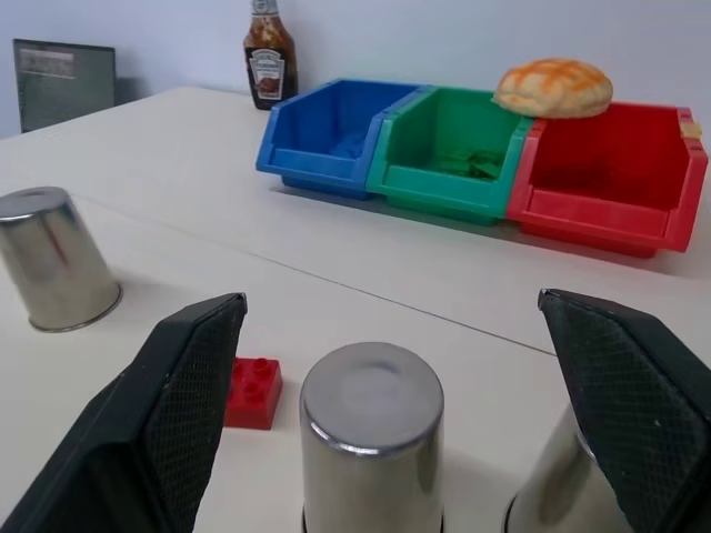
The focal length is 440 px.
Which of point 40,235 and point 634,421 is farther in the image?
point 40,235

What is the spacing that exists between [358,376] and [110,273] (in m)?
0.26

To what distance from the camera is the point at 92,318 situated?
31.8cm

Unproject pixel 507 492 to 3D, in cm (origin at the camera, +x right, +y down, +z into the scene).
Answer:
(7.5, 10.8, 20.7)

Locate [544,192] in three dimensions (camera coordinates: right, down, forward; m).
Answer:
(0.163, -0.062, 0.366)

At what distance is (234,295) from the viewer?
101mm

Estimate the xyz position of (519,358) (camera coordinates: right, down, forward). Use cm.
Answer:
(10.8, 5.8, 27.8)

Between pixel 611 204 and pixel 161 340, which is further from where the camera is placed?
pixel 611 204

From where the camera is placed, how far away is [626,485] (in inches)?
2.88

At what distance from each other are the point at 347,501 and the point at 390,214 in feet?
1.08

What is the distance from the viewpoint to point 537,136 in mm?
384

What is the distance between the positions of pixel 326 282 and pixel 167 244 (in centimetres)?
16.0

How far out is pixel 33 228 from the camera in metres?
0.28

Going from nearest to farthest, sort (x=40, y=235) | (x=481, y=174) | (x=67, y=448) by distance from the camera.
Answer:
(x=67, y=448), (x=40, y=235), (x=481, y=174)

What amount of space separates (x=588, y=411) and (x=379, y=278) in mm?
270

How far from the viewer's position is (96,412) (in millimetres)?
61

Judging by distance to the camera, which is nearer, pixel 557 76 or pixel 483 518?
pixel 483 518

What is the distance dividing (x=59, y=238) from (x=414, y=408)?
10.57 inches

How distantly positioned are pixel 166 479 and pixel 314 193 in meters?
0.44

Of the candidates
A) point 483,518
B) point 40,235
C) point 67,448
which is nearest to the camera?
point 67,448

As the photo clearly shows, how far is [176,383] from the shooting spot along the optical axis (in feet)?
0.22

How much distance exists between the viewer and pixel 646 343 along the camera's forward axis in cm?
7.1

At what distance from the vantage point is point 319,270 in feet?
1.20
